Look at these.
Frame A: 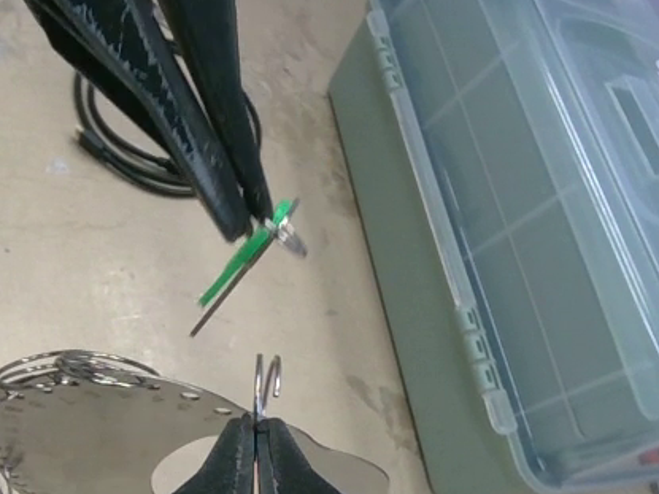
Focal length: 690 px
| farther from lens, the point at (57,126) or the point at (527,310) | point at (57,126) |
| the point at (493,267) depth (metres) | 0.462 |
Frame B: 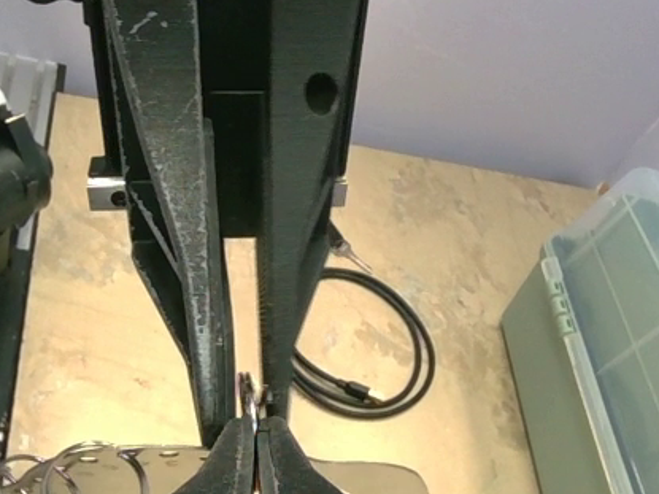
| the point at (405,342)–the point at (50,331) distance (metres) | 0.317 |
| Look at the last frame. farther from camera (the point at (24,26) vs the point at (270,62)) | point at (24,26) |
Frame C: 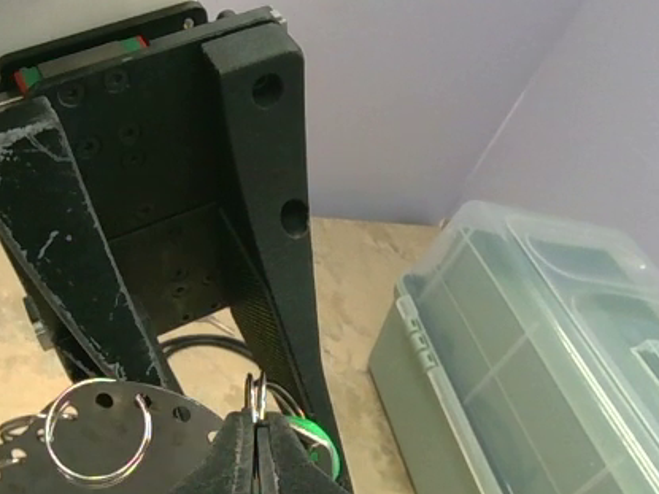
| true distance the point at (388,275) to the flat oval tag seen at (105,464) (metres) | 0.718 |
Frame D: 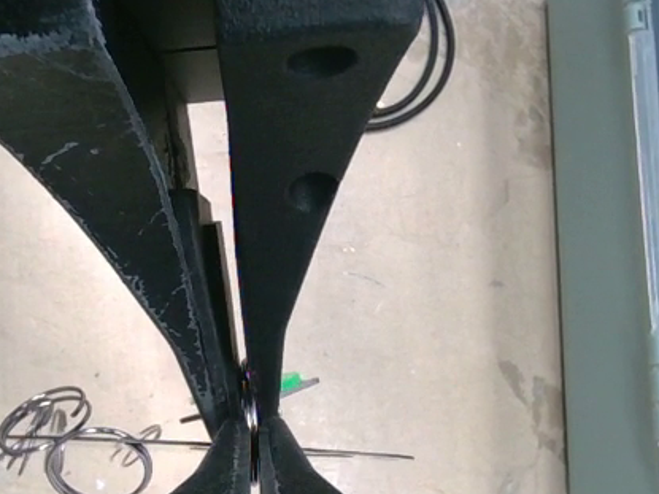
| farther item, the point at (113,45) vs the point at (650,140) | point at (650,140) |
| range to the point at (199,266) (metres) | 0.119 |
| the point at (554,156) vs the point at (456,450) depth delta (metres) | 0.083 |
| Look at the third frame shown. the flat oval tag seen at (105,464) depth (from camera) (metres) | 0.144 |
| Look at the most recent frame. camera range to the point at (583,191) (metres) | 0.487 |
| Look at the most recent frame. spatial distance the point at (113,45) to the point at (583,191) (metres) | 0.456 |
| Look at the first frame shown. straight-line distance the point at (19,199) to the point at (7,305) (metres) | 0.082 |
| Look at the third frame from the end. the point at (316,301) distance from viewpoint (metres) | 0.645 |
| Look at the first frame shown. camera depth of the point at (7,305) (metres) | 0.418 |
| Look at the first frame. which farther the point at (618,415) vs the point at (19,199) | point at (19,199) |
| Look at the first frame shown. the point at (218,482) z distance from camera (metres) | 0.096 |
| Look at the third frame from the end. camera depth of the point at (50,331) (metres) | 0.518 |
